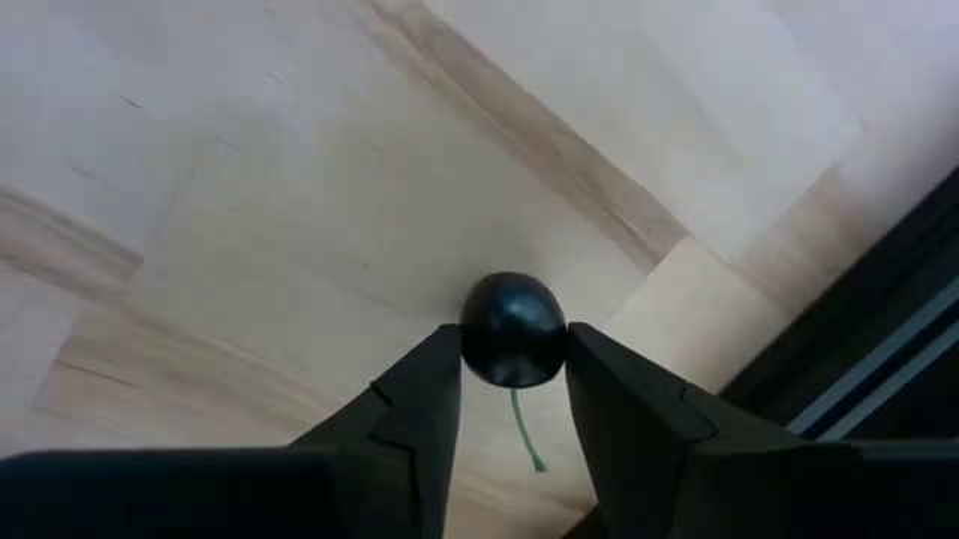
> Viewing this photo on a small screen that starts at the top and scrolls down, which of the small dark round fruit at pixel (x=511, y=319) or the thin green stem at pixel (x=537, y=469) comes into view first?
The small dark round fruit.
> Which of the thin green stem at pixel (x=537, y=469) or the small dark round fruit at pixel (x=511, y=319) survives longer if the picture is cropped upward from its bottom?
The small dark round fruit.
